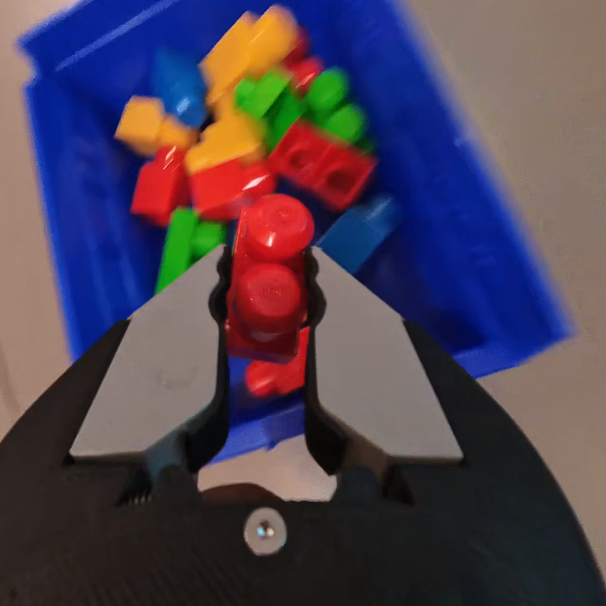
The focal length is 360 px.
Operator: Please report the distance between the lens and the red two-stud block located at [269, 283]. In centimetres, please.
Robot: 12.1 cm
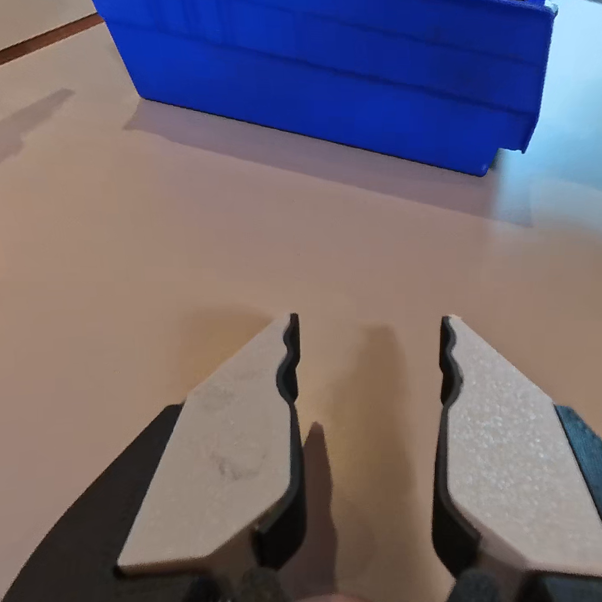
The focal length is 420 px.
Operator: Please report the distance between the lens and the bare table located at [251, 235]. In centimetres, please.
Robot: 26.1 cm
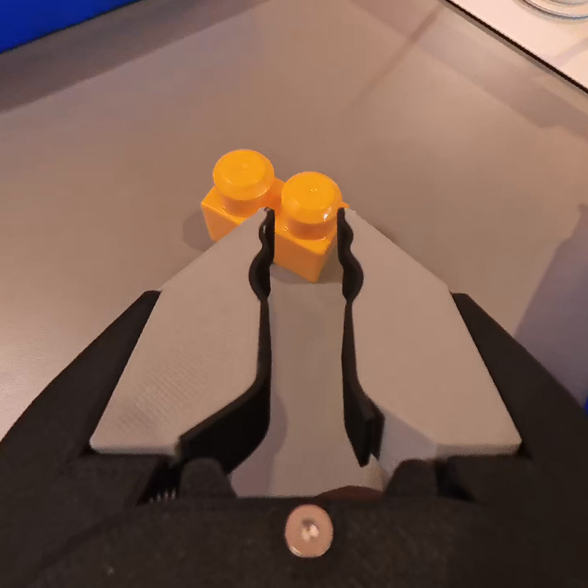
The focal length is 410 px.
Operator: Please report the distance between the lens and the orange block located at [308, 223]. In centimetres, please.
Robot: 17.2 cm
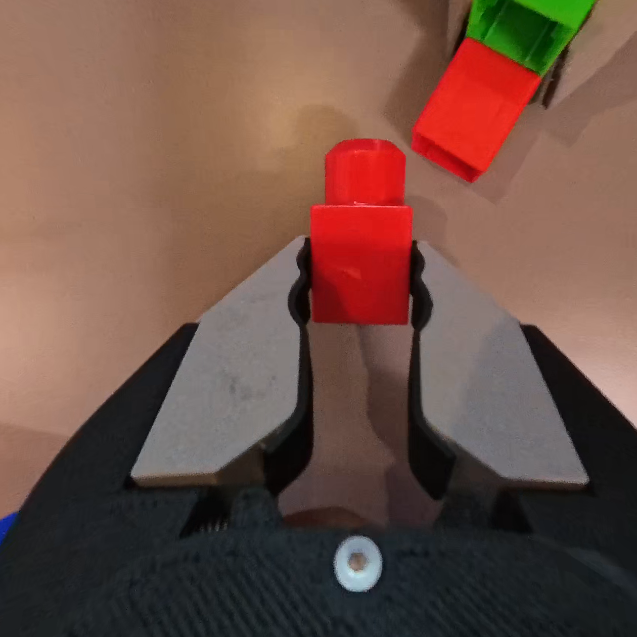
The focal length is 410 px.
Operator: Please report the distance between the lens and the single red block located at [360, 262]. In centimetres, please.
Robot: 12.3 cm
